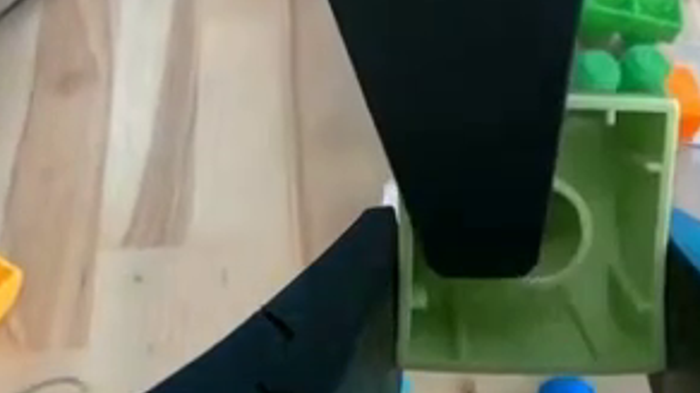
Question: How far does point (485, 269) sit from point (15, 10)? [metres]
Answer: Around 0.446 metres

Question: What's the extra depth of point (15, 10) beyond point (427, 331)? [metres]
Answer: Around 0.372 metres

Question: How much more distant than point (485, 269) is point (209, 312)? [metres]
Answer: Around 0.303 metres

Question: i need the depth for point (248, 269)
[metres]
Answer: Around 0.401 metres

